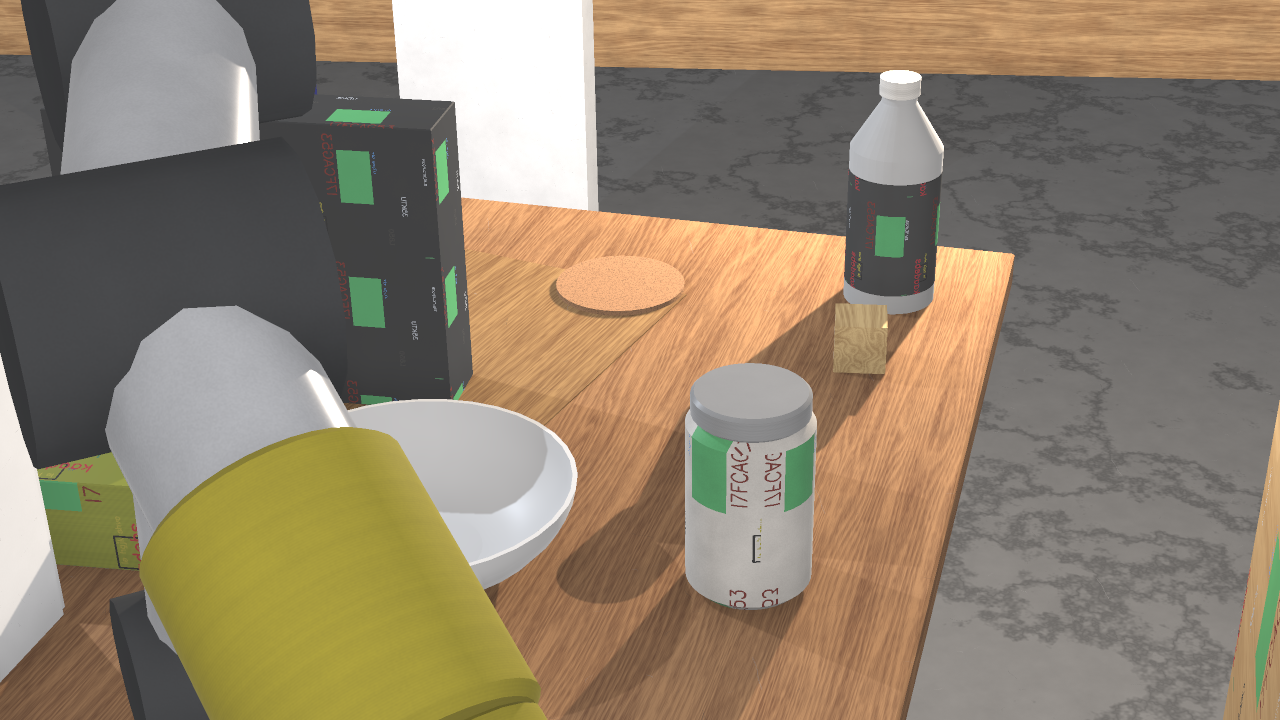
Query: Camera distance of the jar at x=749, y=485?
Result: ~0.97 m
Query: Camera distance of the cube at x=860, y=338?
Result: ~1.25 m
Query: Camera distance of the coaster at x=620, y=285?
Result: ~1.39 m
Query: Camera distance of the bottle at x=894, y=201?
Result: ~1.30 m
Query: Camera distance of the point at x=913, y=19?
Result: ~4.11 m
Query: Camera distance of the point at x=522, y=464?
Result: ~1.11 m
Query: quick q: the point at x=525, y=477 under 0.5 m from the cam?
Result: No
